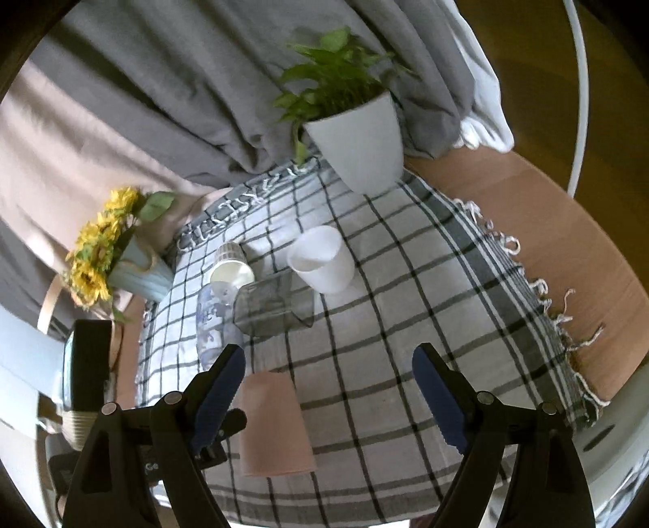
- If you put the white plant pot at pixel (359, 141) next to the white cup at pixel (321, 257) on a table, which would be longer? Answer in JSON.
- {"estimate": "white plant pot"}
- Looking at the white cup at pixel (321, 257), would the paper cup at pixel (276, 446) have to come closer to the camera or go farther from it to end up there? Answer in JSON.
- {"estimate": "farther"}
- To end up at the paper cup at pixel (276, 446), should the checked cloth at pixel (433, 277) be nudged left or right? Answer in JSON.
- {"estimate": "left"}
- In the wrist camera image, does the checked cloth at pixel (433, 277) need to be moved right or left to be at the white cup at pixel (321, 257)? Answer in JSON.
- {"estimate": "left"}
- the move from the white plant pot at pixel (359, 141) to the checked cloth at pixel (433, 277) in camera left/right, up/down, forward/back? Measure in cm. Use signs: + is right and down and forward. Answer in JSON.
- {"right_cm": 7.7, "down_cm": 18.2, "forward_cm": -3.4}
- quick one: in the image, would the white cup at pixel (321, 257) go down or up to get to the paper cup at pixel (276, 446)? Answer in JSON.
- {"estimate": "down"}
